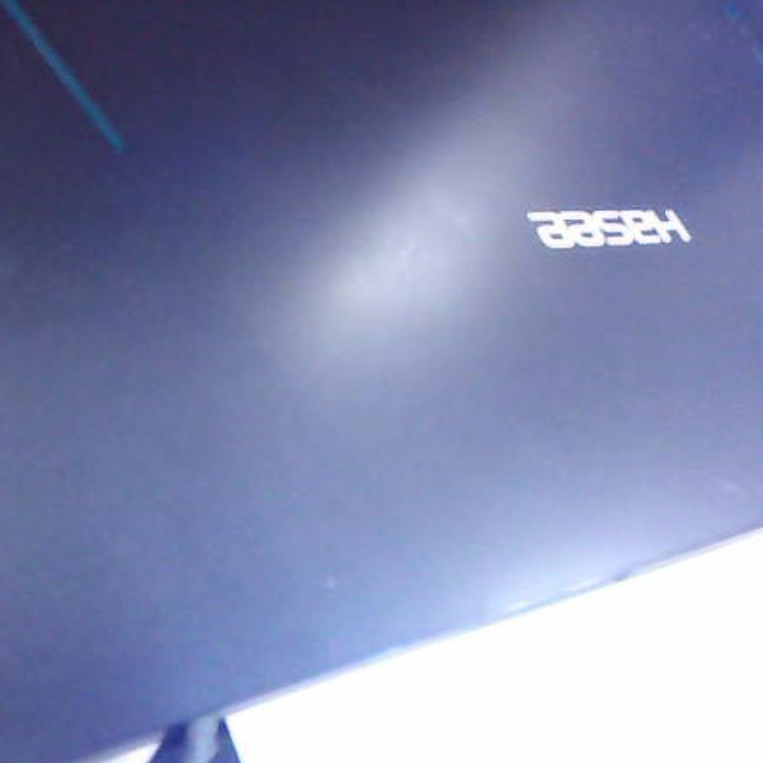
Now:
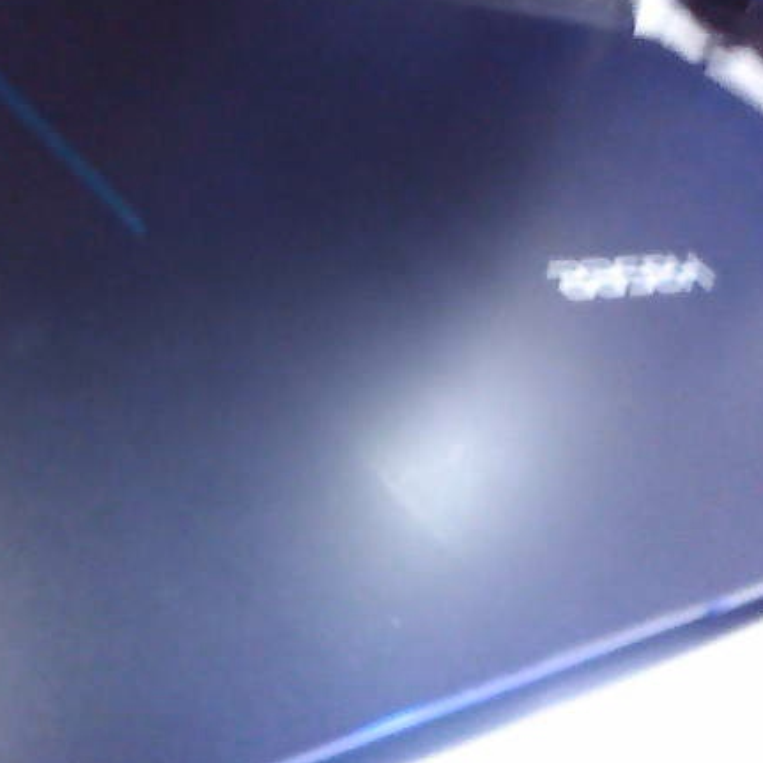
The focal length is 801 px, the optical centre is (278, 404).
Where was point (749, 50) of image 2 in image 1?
out of view
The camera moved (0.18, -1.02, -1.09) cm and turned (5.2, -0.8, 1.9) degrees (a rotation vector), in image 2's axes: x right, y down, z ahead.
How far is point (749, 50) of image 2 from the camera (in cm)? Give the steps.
In image 1: out of view, so can't triangulate
Depth by eye ≈ 46.1 cm
